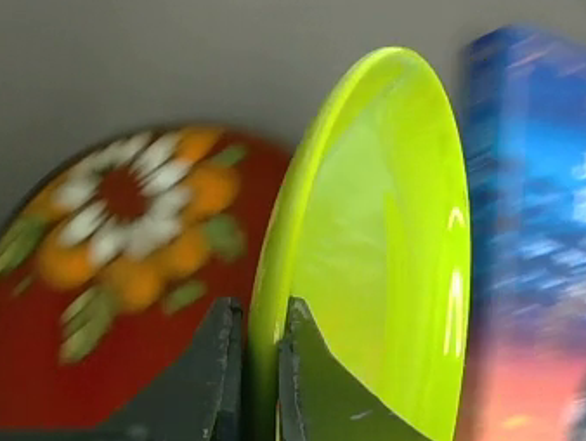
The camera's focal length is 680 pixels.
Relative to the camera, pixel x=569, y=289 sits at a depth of 11.4 inches.
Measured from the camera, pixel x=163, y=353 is 9.3 inches away.
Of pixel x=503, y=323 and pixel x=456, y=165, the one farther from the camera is pixel x=503, y=323.
